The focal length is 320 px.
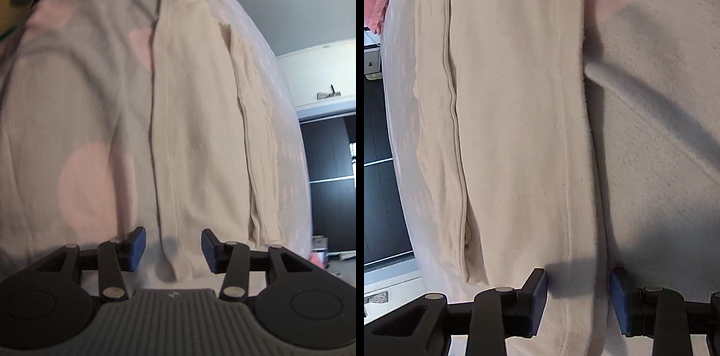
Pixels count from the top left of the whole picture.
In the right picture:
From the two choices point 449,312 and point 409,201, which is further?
point 409,201

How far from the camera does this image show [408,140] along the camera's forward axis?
622 mm

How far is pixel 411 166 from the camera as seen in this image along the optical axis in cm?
65.8

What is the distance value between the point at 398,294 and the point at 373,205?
0.731m

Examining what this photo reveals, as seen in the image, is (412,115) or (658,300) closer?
(658,300)

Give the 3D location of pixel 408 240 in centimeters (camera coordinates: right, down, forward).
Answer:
(-109.5, 48.4, 240.0)

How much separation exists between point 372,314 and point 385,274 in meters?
0.365

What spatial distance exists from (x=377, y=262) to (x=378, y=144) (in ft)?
3.046

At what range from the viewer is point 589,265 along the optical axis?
15.1 centimetres

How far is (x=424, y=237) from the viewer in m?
0.706

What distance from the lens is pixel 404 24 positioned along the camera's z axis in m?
0.524

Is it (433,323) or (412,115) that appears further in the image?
(412,115)

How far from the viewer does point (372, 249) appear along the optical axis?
225.8cm

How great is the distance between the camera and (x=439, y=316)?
8.5 cm

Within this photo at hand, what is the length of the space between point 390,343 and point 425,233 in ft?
2.102

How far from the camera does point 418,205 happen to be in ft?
2.164

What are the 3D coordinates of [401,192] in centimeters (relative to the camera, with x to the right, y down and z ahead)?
(-57.6, 4.9, 122.1)

